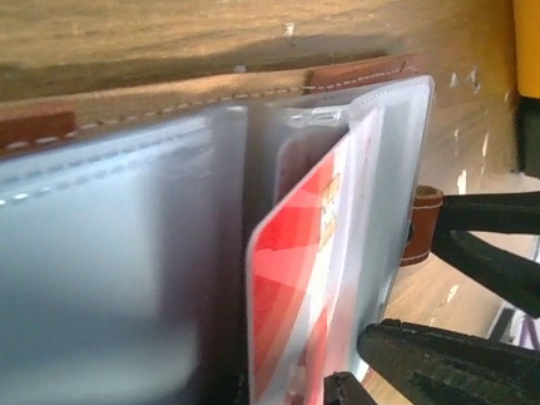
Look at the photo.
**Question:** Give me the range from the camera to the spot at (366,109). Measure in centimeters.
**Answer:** 9.3 centimeters

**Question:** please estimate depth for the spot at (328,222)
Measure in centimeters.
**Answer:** 8.7 centimeters

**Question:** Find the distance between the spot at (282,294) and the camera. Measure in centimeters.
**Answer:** 7.8 centimeters

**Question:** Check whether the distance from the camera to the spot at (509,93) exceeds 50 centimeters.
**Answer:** No

